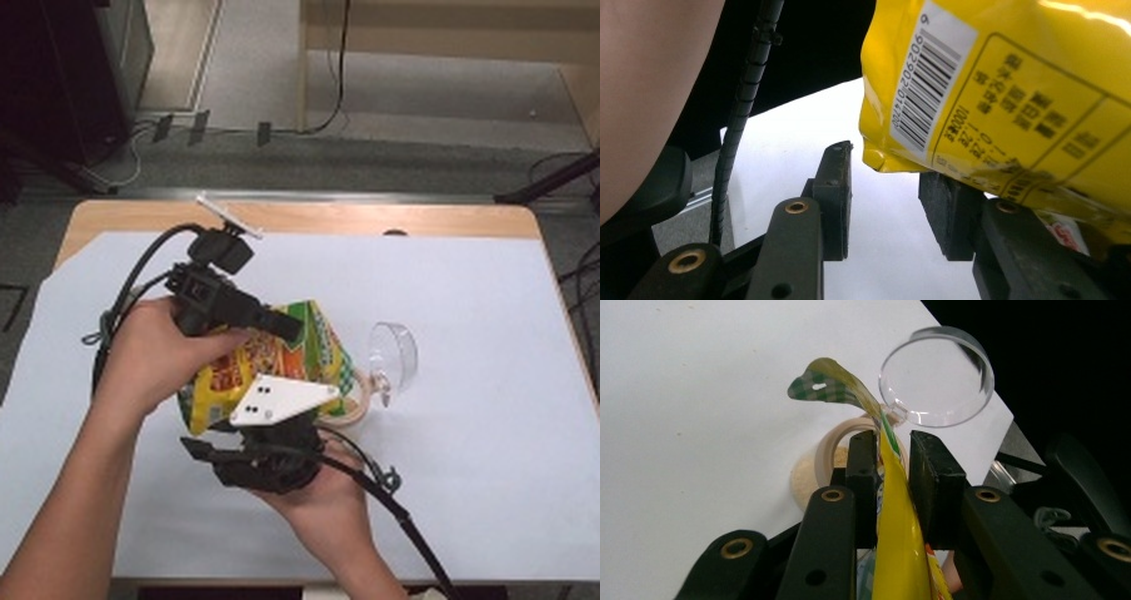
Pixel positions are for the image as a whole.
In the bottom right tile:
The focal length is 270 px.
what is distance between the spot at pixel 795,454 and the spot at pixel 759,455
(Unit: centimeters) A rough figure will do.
Best guess: 4 cm.
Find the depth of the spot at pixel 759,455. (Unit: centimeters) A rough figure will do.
The depth is 26 cm.
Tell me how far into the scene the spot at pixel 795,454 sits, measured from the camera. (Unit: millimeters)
283 mm or so.
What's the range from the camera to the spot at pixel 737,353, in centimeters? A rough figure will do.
I'd say 28 cm.
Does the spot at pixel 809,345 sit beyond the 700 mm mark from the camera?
no
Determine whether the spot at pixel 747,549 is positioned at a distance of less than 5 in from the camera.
yes
